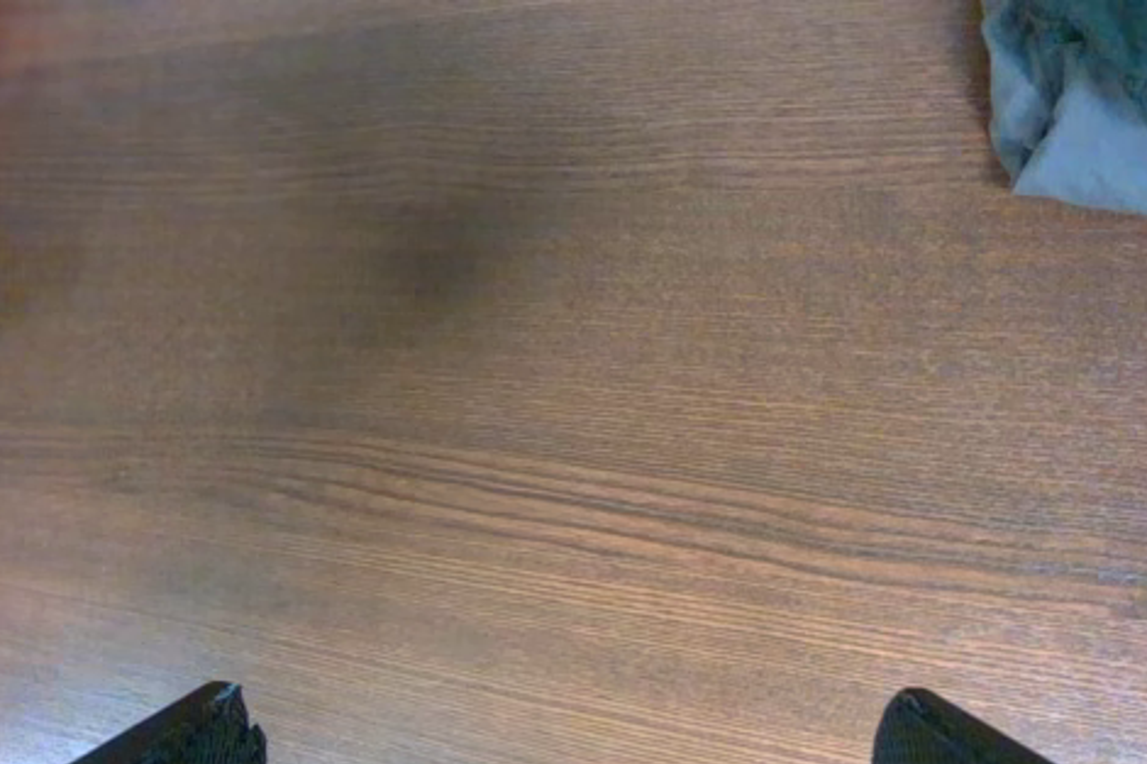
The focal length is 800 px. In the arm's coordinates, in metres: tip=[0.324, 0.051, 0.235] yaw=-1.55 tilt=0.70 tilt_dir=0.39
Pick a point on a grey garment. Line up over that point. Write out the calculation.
Grey garment: pixel (1094, 154)
Where the gripper would land: (740, 645)
Error right in the image ≈ 0.140 m
Error up in the image ≈ 0.179 m
Image right, in the arm's axes = (cos(yaw), sin(yaw)) = (cos(-1.55), sin(-1.55)) = (0.021, -1.000)
Image up, in the arm's axes = (-sin(yaw), cos(yaw)) = (1.000, 0.021)
Move = error right × image right + error up × image up = 0.140 × (0.021, -1.000) + 0.179 × (1.000, 0.021) = (0.182, -0.136) m
Goal = tip + move = (0.324, 0.051) + (0.182, -0.136) = (0.506, -0.085) m
Distance to move = √(0.182² + (-0.136)²) = 0.227 m
Lined up before moving (within 0.02 m)? 0.227 ≥ 0.02, so no
